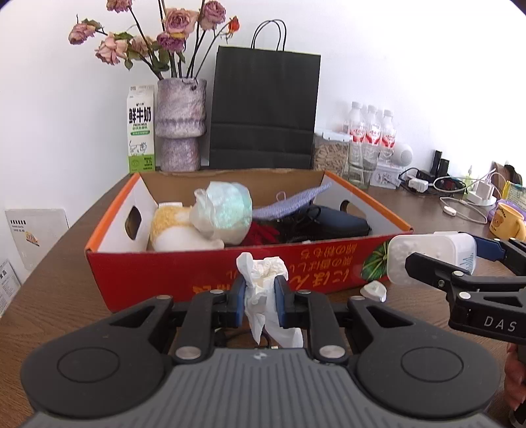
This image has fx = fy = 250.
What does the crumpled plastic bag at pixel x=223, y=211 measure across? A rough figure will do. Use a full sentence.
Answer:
The true width of the crumpled plastic bag at pixel x=223, y=211 is 6 cm.
